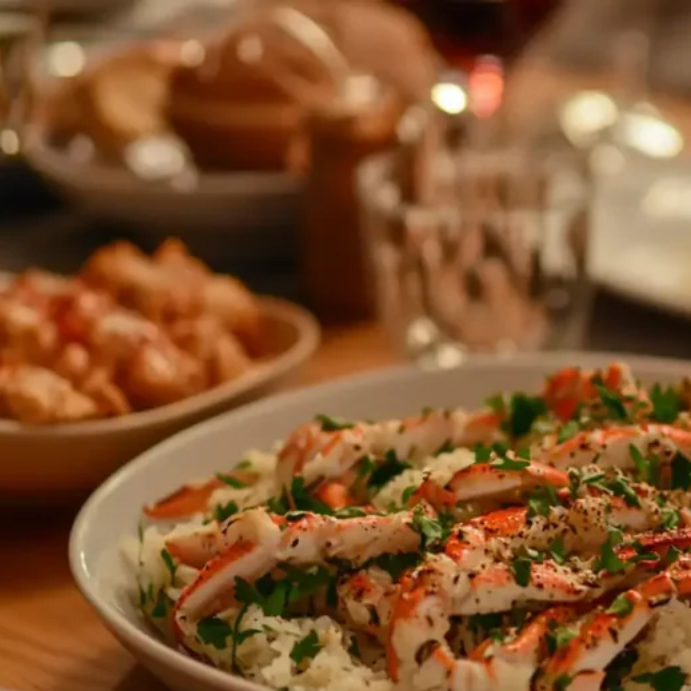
What's the depth of the drinking glass seen at x=476, y=250 in this frame? (in cm)
Answer: 96.7 centimeters.
What's the depth of the surface at x=532, y=608 in this frame? (in cm)
Answer: 65.9 centimeters.
What's the depth of the surface at x=378, y=215 in this frame? (in cm)
Answer: 96.4 centimeters.
What's the depth of the surface at x=460, y=624 in this frame? (in cm)
Answer: 65.3 centimeters.
What's the depth of the fried chicken piece seen at x=43, y=396 in this frame? (in cm)
Answer: 78.3 centimeters.
